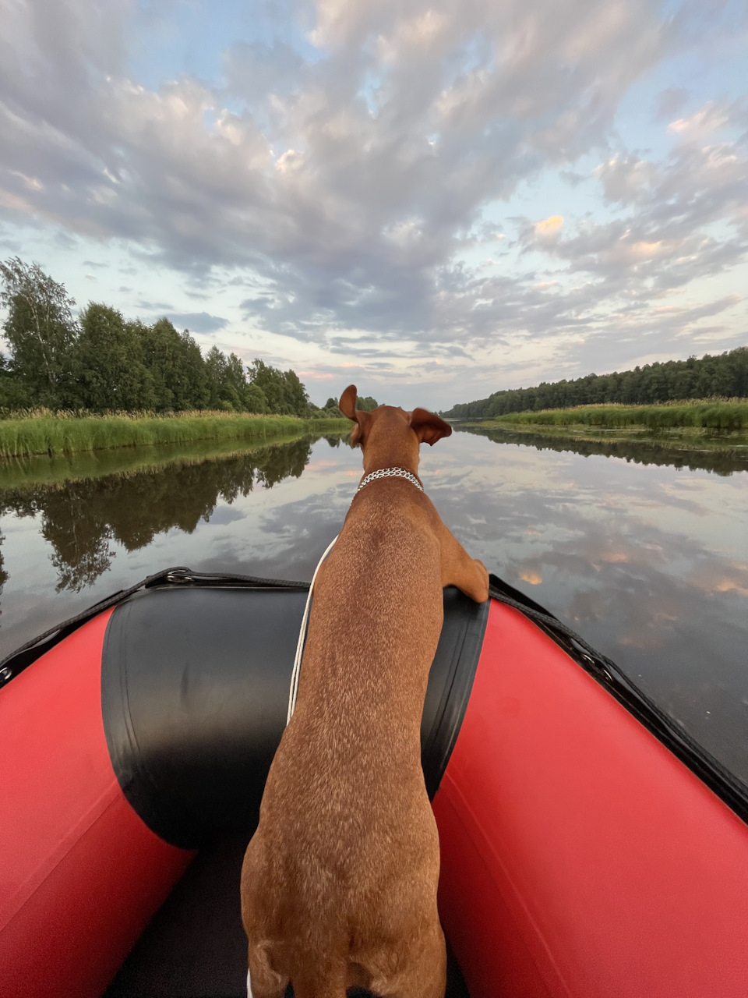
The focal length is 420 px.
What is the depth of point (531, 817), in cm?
53.2
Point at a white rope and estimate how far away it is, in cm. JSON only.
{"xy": [303, 638], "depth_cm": 61.3}
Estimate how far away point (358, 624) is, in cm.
53.4
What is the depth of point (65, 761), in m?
0.578
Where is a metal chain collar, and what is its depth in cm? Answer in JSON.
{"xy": [390, 475], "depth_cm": 89.2}
